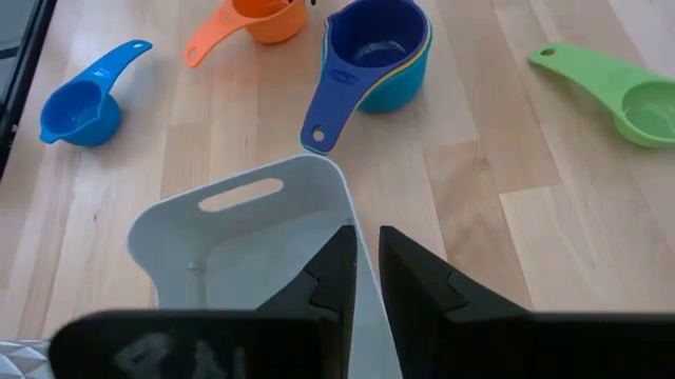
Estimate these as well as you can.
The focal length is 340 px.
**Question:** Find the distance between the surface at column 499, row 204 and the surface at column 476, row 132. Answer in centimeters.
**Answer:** 6.4

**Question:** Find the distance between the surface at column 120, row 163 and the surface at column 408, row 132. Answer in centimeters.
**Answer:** 27.4

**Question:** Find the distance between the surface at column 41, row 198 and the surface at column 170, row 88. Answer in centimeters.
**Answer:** 16.3

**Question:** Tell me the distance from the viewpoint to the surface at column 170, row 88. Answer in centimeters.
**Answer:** 35.9

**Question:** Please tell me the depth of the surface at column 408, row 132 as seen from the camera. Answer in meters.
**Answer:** 0.289

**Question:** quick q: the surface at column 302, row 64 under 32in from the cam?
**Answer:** Yes.

